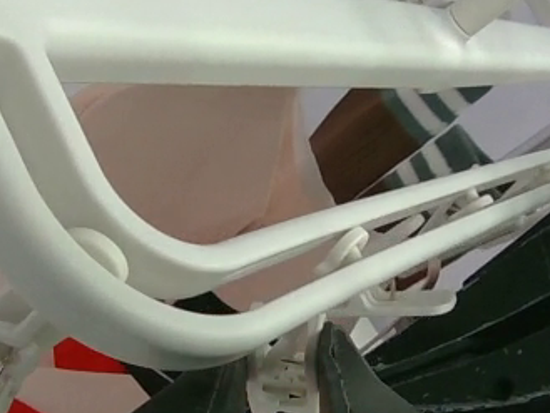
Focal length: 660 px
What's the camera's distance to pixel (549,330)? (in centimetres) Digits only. 20.3
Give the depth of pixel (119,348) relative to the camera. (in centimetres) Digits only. 9.4
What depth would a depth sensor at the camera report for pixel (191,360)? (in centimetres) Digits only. 9.8
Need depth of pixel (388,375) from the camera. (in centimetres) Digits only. 21.5
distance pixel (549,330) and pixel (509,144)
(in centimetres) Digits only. 61.7
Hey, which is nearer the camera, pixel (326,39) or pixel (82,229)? pixel (82,229)
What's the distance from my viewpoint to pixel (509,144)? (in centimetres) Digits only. 77.9
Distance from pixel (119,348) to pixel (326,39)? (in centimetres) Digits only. 8.4
